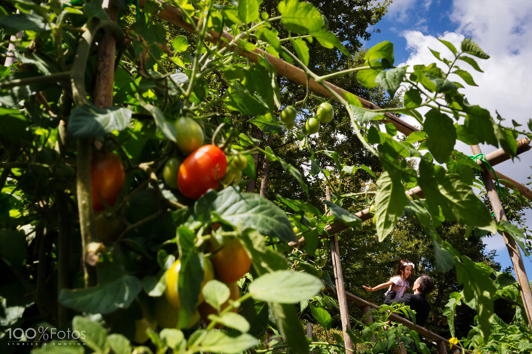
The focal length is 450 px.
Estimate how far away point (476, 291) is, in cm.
77.1
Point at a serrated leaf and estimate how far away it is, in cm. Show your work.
Location: (102, 295)
Edges: (60, 304), (141, 288)
Size in the image = √((141 − 60)² + (304 − 288)²) = 83 px
Actual size ≈ 7.9 cm
Depth = focal length × actual size ÷ size in the image = 450 × 7.9 ÷ 83 = 42.8 cm
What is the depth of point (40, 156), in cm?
57.4
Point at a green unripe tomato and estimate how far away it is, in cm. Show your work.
Location: (189, 134)
Edges: (183, 117), (193, 151)
Size in the image = √((193 − 183)² + (151 − 117)²) = 35 px
Actual size ≈ 4.4 cm
Depth = focal length × actual size ÷ size in the image = 450 × 4.4 ÷ 35 = 56.6 cm
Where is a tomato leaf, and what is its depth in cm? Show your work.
Location: (252, 213)
Edges: (201, 197), (294, 233)
Size in the image = √((294 − 201)² + (233 − 197)²) = 100 px
Actual size ≈ 10.5 cm
Depth = focal length × actual size ÷ size in the image = 450 × 10.5 ÷ 100 = 47.2 cm
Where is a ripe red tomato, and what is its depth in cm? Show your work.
Location: (106, 178)
Edges: (102, 209), (108, 152)
Size in the image = √((108 − 102)² + (209 − 152)²) = 57 px
Actual size ≈ 6.7 cm
Depth = focal length × actual size ÷ size in the image = 450 × 6.7 ÷ 57 = 52.9 cm
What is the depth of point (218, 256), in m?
0.490
